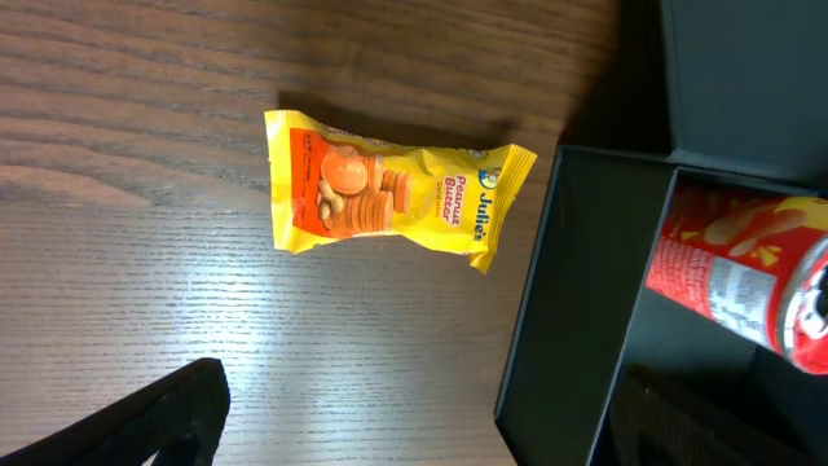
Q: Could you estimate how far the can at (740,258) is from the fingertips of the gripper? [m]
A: 0.174
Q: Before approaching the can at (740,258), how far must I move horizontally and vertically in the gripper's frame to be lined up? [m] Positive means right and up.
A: (0.146, -0.020)
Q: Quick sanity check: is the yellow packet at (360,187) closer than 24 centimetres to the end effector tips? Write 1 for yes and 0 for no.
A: 1
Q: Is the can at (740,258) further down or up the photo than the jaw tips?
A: up
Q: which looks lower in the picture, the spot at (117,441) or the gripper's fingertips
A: the spot at (117,441)
